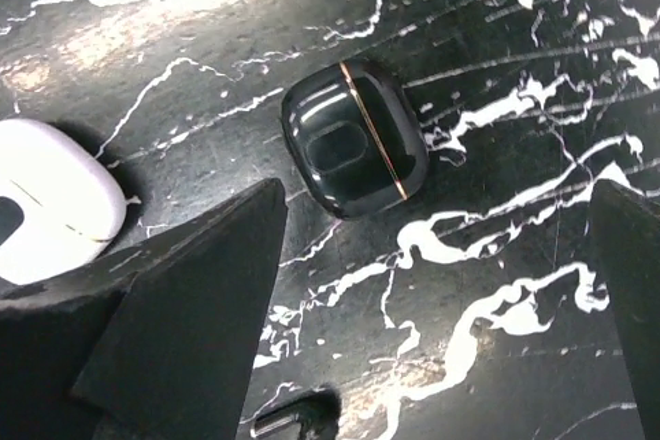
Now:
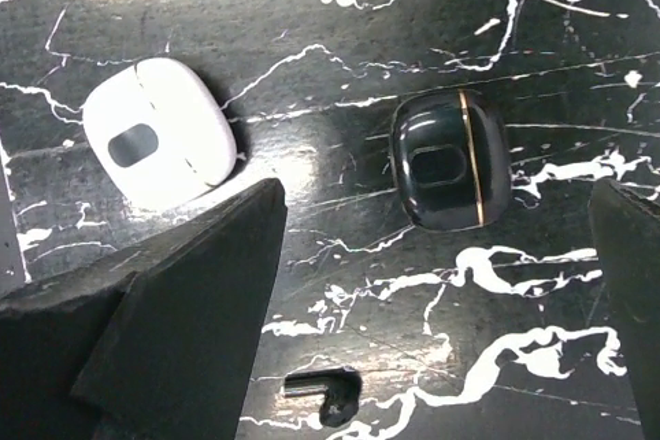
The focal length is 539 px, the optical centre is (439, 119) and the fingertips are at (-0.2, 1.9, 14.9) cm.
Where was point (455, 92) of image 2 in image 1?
[338, 66]
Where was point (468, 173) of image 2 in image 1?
[372, 146]
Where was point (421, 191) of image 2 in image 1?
[330, 180]
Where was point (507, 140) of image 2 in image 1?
[407, 101]
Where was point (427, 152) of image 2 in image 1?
[322, 137]
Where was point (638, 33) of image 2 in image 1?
out of view
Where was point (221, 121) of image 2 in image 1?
[95, 170]
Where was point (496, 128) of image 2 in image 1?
[392, 91]
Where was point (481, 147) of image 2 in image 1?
[382, 115]
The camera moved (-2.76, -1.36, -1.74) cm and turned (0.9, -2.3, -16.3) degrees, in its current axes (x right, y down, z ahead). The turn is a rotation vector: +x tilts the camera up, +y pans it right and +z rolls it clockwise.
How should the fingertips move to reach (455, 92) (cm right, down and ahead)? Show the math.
In image 1: (338, 66)
Lens distortion: small
Corrected for the turn = (338, 66) rotated by (-0.9, 2.3, 16.3) degrees = (378, 52)
Disparity in x = 378 - 455 = -77 px
Pixels from centre = 378 - 439 = -61 px
Depth = (focal length × move right - pixels from centre × move ahead) / disparity = (539 × (-2.76) - (-61) × (-1.74)) / (-77) = (-1487.64 - 106.14) / (-77) = -1593.78 / (-77) = 20.7 cm
Right of the camera = (x - centre x) × depth / focal length = (455 - 439) × 20.7 / 539 = 0.6 cm
Down from the camera = (y - centre y) × depth / focal length = (92 - 119) × 20.7 / 539 = -1.0 cm
From the fingertips = (right, down, depth) - fingertips = (0.6, -1.0, 20.7) - (-0.2, 1.9, 14.9) = (0.8, -2.9, 5.8) cm
Between the fingers? no
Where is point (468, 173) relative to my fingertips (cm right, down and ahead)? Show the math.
In image 1: (372, 146)
Lens distortion: small
Corrected for the turn = (372, 146) rotated by (-0.9, 2.3, 16.3) degrees = (388, 137)
Disparity in x = 388 - 468 = -80 px
Pixels from centre = 388 - 439 = -51 px
Depth = (focal length × move right - pixels from centre × move ahead) / disparity = (539 × (-2.76) - (-51) × (-1.74)) / (-80) = (-1487.64 - 88.74) / (-80) = -1576.38 / (-80) = 19.7 cm
Right of the camera = (x - centre x) × depth / focal length = (468 - 439) × 19.7 / 539 = 1.1 cm
Down from the camera = (y - centre y) × depth / focal length = (173 - 119) × 19.7 / 539 = 2.0 cm
From the fingertips = (right, down, depth) - fingertips = (1.1, 2.0, 19.7) - (-0.2, 1.9, 14.9) = (1.3, 0.1, 4.8) cm
Between the fingers? no
